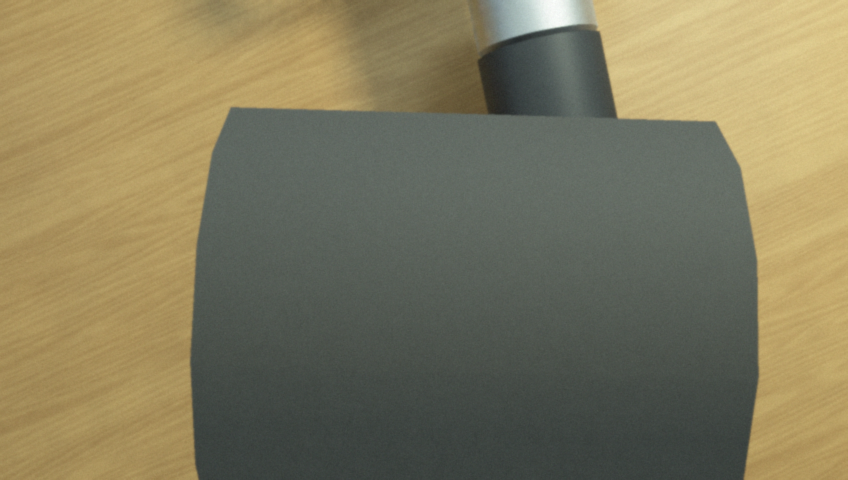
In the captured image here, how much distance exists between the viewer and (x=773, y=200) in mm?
531

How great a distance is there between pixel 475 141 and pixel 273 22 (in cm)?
40.3

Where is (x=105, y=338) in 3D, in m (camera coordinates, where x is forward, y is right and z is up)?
(0.519, -0.161, -0.050)

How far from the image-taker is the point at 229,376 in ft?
0.477

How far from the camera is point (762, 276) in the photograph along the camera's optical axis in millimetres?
526

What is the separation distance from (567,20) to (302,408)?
32.6cm

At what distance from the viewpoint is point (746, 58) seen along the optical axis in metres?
0.541

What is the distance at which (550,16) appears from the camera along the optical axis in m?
0.438

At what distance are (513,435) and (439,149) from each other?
4.5 cm

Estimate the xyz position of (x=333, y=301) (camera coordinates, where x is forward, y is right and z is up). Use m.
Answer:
(0.146, -0.013, -0.009)

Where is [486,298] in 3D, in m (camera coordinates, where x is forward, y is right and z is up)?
(0.146, 0.009, -0.008)

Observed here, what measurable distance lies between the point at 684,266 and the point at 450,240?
3.4cm

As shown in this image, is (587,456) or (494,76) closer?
(587,456)

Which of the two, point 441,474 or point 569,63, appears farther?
point 569,63

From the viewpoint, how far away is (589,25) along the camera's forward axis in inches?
17.68

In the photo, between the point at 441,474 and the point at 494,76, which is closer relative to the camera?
the point at 441,474

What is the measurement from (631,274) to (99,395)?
1.385 feet

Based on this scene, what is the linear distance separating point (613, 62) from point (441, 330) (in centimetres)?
42.0

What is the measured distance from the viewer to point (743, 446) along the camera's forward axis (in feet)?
0.487

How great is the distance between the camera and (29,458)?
0.511 meters

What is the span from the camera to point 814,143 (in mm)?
535
